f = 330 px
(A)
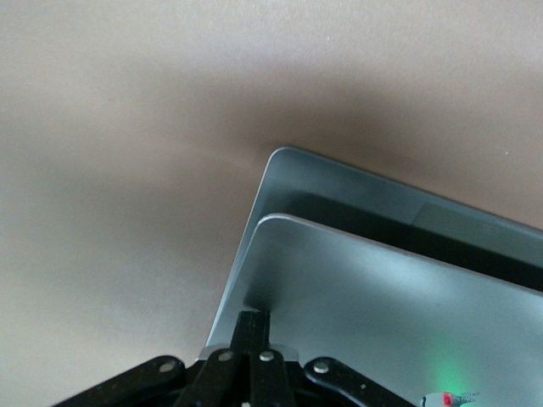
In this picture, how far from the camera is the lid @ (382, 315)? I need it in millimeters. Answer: 167mm
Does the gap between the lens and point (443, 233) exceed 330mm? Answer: no
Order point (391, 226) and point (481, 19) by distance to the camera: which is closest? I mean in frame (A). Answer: point (481, 19)
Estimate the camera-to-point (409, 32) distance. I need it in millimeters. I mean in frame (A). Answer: 140mm
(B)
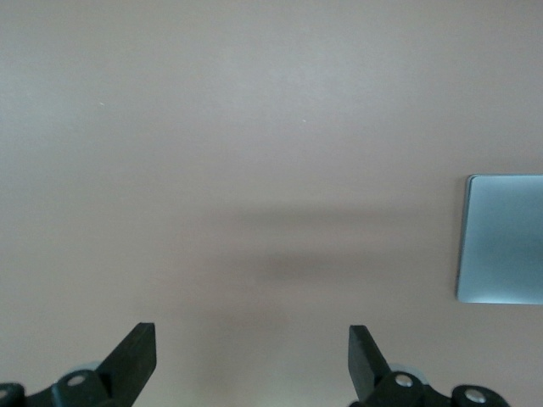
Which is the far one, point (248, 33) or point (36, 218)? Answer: point (36, 218)
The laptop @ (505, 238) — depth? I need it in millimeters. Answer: 509mm
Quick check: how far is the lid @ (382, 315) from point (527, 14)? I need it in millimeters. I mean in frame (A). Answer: 147mm
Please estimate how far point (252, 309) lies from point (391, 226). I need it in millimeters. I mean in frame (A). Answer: 88mm
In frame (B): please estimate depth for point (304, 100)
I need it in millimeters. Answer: 498mm
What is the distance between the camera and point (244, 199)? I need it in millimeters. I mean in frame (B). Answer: 538mm
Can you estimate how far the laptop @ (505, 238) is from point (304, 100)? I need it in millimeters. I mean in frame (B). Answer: 380mm
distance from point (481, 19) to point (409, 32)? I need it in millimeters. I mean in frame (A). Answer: 29mm
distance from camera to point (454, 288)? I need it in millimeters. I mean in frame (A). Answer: 156mm
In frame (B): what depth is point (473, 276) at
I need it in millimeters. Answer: 526mm
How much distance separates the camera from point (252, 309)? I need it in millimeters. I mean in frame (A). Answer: 172mm
